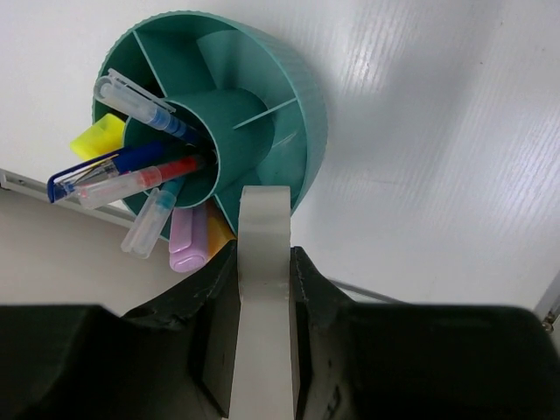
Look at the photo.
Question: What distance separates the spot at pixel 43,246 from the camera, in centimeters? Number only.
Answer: 40.2

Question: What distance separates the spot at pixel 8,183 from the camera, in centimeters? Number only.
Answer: 44.1

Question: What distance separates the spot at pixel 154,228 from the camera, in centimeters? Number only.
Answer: 17.9

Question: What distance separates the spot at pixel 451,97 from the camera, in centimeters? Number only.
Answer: 24.3

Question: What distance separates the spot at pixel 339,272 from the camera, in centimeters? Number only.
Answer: 32.4

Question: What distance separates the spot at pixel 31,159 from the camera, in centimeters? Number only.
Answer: 38.4

